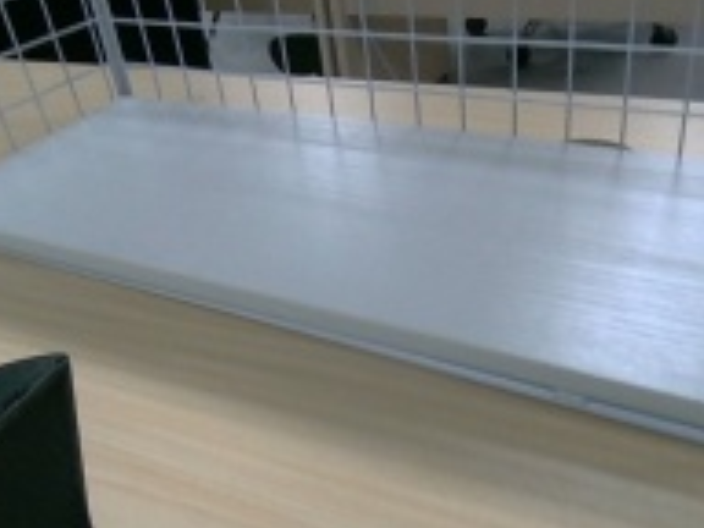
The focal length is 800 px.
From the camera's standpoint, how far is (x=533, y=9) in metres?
1.55

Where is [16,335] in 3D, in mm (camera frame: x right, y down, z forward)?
(-134, 29, 318)

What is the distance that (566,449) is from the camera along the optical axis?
226mm

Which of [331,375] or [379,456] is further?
[331,375]

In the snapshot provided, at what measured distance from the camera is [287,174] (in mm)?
377

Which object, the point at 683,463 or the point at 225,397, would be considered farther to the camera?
the point at 225,397

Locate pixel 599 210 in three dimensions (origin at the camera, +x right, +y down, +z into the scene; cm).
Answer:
(9.9, -2.1, 31.8)

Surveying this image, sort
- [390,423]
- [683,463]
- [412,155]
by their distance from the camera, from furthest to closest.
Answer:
[412,155] > [390,423] > [683,463]

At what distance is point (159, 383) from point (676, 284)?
0.600 feet

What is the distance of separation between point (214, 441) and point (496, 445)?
88 millimetres

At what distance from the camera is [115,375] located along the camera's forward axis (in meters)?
0.29

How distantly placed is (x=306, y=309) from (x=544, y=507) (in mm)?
110

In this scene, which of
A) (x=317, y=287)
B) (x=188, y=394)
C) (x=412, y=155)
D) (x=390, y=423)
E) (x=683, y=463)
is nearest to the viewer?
(x=683, y=463)

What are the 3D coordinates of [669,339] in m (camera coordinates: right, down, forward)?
(0.099, 0.024, 0.245)

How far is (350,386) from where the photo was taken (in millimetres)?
262

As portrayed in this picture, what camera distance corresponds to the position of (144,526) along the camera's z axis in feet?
0.73

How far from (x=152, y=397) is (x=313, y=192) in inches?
5.02

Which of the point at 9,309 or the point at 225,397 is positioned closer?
the point at 225,397

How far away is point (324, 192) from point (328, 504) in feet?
0.56

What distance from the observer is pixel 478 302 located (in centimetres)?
27.7

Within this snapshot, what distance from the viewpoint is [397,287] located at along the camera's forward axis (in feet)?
0.96

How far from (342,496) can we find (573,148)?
212 millimetres

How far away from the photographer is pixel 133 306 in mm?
324
